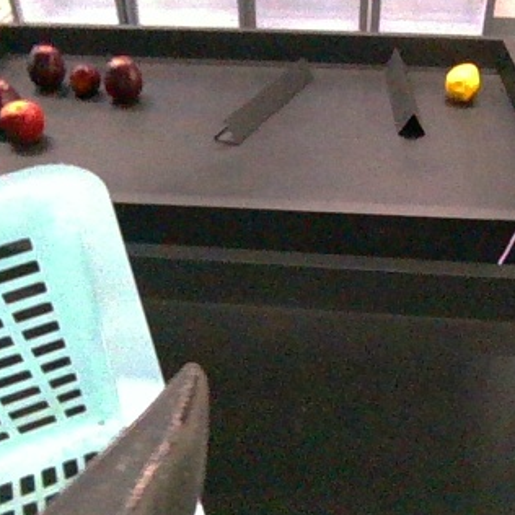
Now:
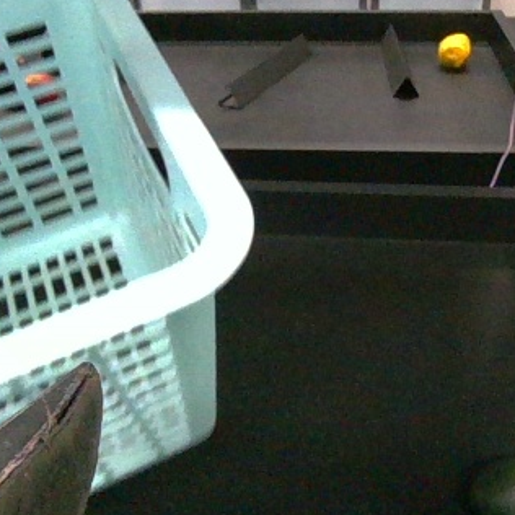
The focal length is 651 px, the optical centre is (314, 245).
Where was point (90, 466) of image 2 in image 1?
on the gripper
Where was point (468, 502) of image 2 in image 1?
out of view
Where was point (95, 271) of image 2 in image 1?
hidden
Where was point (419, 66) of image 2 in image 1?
[425, 96]
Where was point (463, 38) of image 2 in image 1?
[471, 68]
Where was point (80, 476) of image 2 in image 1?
on the gripper
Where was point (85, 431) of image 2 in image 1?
on the gripper
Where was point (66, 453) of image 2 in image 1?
on the gripper
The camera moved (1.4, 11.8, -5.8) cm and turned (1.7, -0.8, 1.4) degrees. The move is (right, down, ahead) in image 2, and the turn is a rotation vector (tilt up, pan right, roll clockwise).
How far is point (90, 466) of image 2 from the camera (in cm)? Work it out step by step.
Same point in image 1: it moves with the camera, so can't triangulate
Estimated depth ~ 9.4 cm
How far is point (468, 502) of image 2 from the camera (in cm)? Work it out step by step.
Same point in image 1: out of view, so can't triangulate
Estimated depth ~ 54.2 cm
